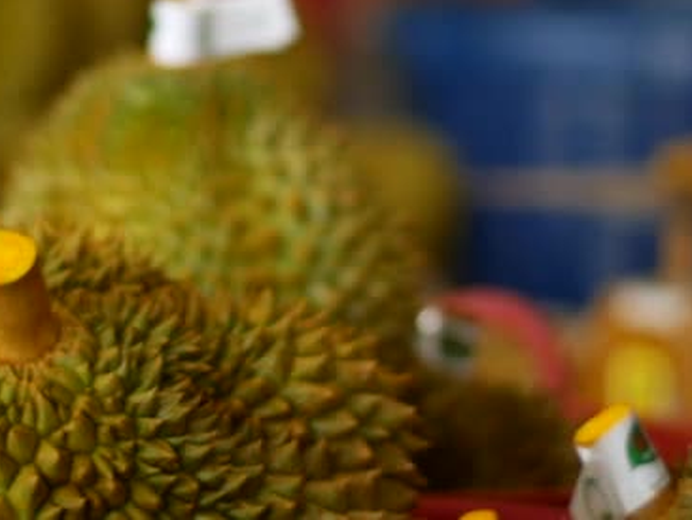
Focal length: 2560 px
Next: the basket handle at (517, 329) or the paper tag on durian at (222, 23), which is closer to the camera? The paper tag on durian
Q: distance between the basket handle at (517, 329) and the paper tag on durian at (222, 23)? 9.9 inches
